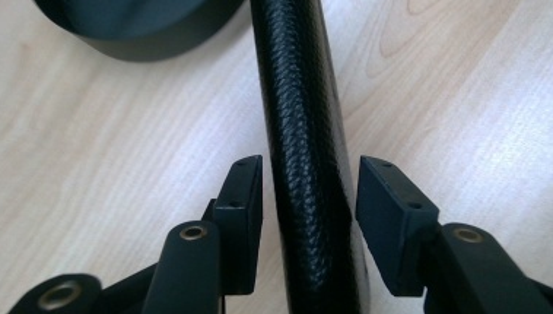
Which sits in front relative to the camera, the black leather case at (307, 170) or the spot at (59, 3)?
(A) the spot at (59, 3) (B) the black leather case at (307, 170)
B
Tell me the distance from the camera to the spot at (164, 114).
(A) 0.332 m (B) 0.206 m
B
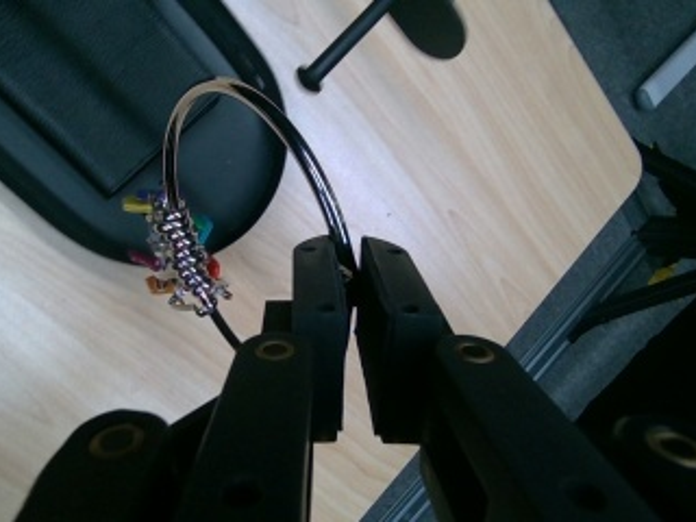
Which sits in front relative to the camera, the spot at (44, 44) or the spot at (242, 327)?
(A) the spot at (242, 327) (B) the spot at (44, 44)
B
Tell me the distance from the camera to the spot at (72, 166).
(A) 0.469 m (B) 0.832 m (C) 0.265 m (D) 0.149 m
C
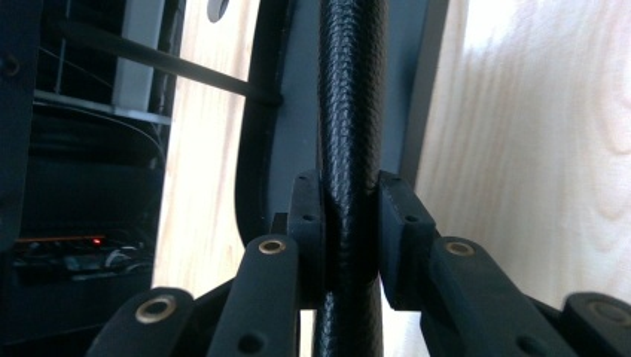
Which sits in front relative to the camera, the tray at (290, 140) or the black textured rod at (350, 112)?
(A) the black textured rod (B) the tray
A
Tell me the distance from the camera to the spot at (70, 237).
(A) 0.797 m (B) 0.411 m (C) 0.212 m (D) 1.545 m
D
